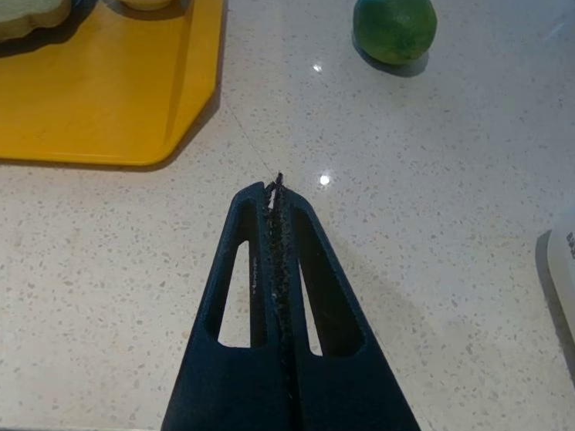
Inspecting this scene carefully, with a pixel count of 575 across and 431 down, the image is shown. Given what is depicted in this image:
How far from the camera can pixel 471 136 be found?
1.415 ft

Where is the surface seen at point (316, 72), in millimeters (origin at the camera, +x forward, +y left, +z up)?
(449, -25, 126)

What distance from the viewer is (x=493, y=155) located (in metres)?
0.423

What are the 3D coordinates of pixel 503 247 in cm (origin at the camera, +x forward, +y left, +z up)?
(37.7, -15.2, -2.3)

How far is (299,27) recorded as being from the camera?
477 millimetres

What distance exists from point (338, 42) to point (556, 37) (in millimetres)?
211

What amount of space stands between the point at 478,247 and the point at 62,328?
0.953 feet

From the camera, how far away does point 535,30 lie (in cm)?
51.3

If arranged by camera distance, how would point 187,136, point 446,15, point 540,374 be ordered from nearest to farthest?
1. point 540,374
2. point 187,136
3. point 446,15

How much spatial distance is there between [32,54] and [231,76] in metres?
0.181

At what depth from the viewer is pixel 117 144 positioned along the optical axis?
38.5 centimetres

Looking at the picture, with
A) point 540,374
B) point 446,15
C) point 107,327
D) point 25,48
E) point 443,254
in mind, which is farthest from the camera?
point 446,15

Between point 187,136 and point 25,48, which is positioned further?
point 25,48

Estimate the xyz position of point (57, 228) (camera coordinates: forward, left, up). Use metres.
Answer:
(0.337, 0.163, -0.009)

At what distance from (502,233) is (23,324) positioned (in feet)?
1.109

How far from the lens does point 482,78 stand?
46.9cm

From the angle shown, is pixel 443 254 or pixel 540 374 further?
pixel 443 254

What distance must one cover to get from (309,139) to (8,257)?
0.243 metres

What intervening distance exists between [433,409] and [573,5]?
1.462ft

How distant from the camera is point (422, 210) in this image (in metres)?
0.384

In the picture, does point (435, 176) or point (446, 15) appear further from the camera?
point (446, 15)

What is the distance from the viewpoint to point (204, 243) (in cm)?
34.5

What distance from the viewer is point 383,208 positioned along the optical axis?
1.249ft
